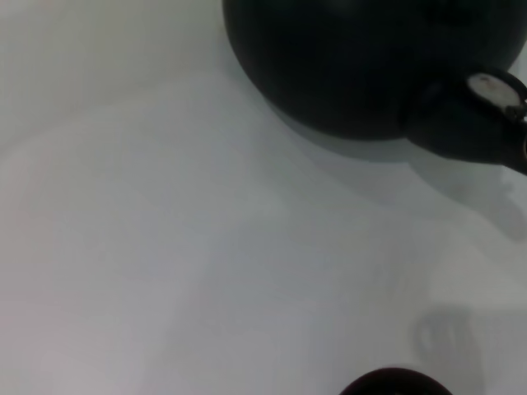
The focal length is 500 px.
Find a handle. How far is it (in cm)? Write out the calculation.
Location: (465, 115)
Edge pixels: (461, 160), (481, 67)
Size in pixels = √((481 - 461)² + (160 - 67)²) = 95 px
True size ≈ 3.4 cm
Distance from the camera = focal length × true size / size in pixels = 500 × 3.4 / 95 = 17.9 cm
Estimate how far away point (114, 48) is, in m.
0.248
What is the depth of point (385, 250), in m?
0.220
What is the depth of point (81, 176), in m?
0.225
